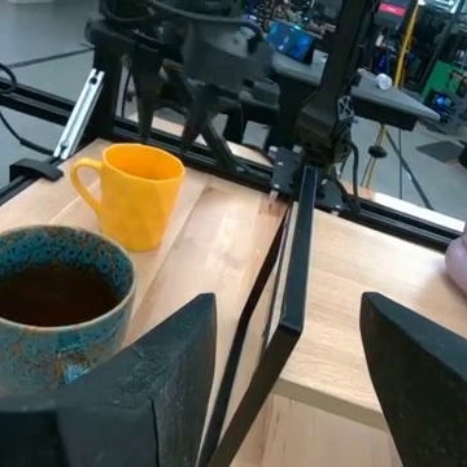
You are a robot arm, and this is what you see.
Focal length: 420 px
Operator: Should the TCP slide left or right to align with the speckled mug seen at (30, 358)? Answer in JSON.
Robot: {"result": "left"}
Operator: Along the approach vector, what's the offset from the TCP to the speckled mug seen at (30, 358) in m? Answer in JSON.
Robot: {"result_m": 0.095}
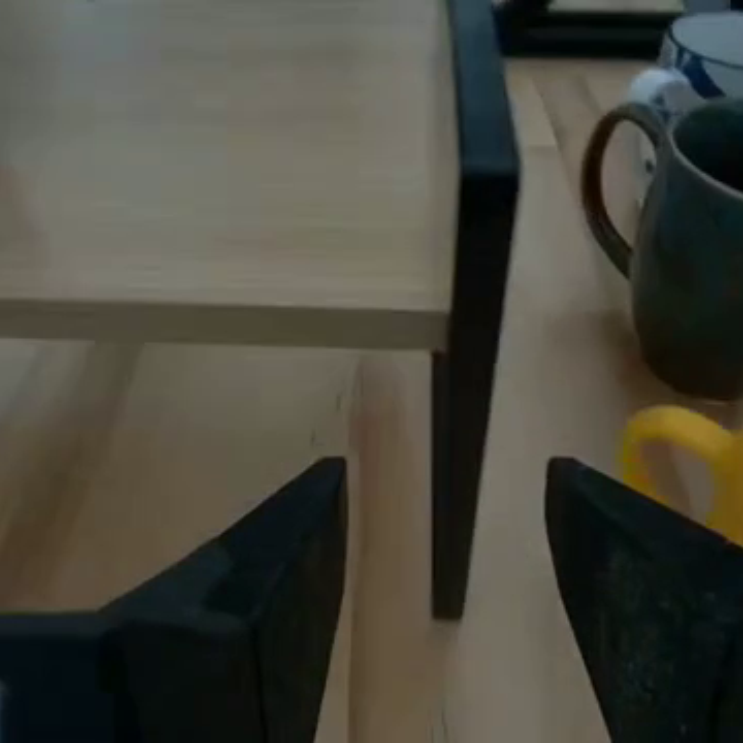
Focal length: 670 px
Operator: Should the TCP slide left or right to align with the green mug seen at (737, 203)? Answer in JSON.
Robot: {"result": "right"}
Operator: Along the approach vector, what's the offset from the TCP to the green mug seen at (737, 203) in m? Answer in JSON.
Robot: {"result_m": 0.147}
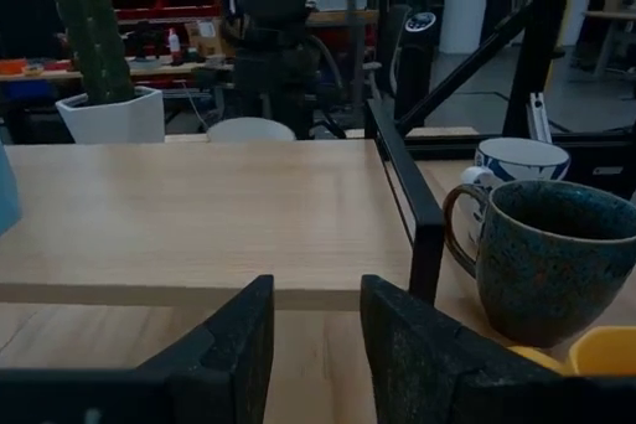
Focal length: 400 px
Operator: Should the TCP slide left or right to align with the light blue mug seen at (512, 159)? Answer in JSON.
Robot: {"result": "right"}
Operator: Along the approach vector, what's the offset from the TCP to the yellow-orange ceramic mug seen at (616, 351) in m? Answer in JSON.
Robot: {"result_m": 0.077}
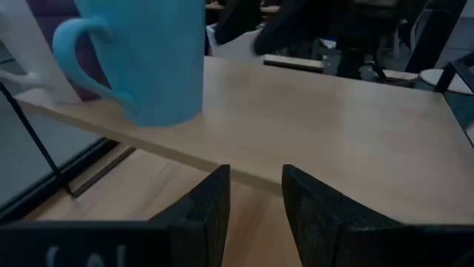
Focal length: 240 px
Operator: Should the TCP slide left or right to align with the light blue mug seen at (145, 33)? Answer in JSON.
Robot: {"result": "left"}
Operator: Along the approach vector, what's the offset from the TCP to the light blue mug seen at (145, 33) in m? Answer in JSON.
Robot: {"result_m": 0.062}
